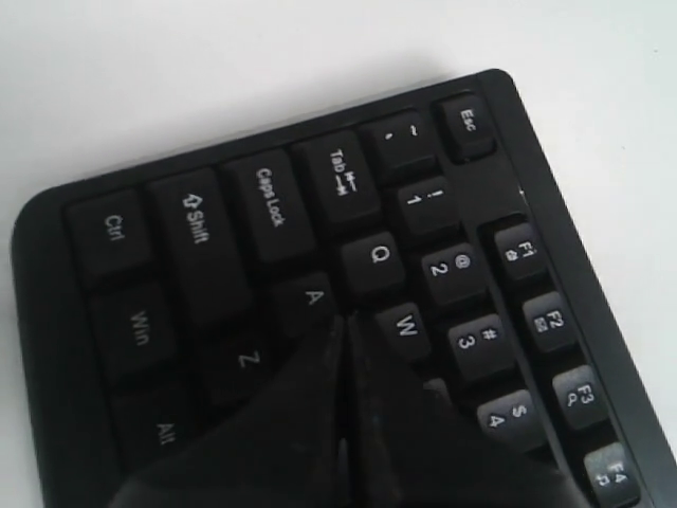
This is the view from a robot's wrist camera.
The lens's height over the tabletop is 14.5 centimeters.
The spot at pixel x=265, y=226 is 1.9 centimeters above the tabletop.
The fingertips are 2.2 centimeters off the tabletop.
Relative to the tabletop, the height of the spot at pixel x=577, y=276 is 2.1 centimeters.
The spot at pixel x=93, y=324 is 1.5 centimeters above the tabletop.
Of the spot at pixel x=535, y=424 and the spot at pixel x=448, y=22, the spot at pixel x=535, y=424 is higher.
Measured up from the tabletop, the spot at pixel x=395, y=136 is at 2.0 centimeters.
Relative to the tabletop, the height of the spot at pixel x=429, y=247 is 1.9 centimeters.
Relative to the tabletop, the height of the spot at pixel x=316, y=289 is 1.9 centimeters.
